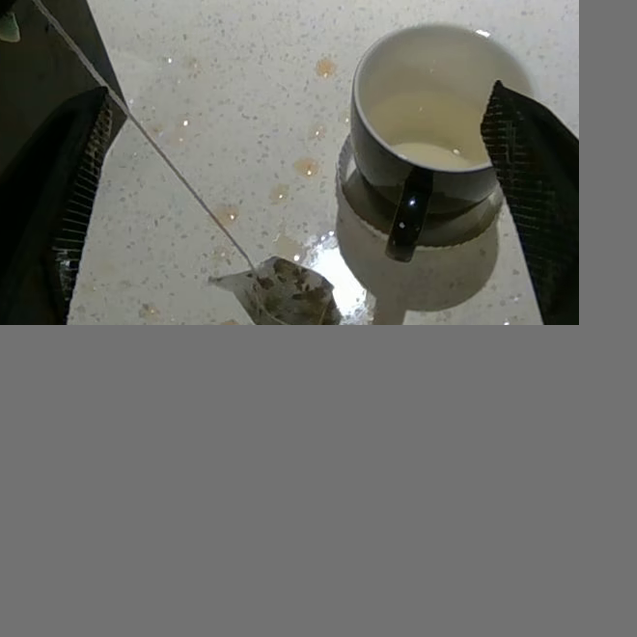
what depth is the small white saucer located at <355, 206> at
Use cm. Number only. 36.8
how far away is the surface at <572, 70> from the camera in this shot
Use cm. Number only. 43.3
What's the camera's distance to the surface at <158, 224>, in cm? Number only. 37.8
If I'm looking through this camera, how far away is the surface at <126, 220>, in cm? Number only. 38.0
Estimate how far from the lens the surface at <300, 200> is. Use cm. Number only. 38.5
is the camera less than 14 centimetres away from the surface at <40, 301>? yes
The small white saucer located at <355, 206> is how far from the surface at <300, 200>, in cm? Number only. 3.6
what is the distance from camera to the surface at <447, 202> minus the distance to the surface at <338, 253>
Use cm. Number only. -5.5
